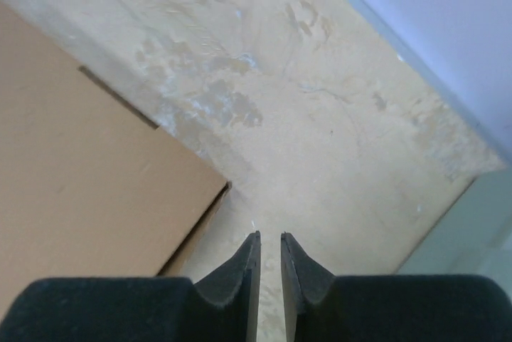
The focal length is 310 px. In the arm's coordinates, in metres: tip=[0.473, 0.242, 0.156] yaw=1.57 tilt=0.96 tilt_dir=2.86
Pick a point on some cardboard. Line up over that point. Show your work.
Cardboard: pixel (92, 194)
Going straight down, the gripper lands at: (215, 217)
Error right in the image ~ -0.089 m
Error up in the image ~ 0.019 m
Image right, in the arm's axes = (cos(yaw), sin(yaw)) = (cos(1.57), sin(1.57)) = (0.001, 1.000)
Image up, in the arm's axes = (-sin(yaw), cos(yaw)) = (-1.000, 0.001)
Move = error right * image right + error up * image up = -0.089 * (0.001, 1.000) + 0.019 * (-1.000, 0.001) = (-0.019, -0.089) m
Target = tip + move = (0.473, 0.242) + (-0.019, -0.089) = (0.454, 0.153) m
Distance to move = sqrt((-0.019)**2 + (-0.089)**2) = 0.091 m
Lined up before moving (within 0.02 m)? 0.091 >= 0.02, so no
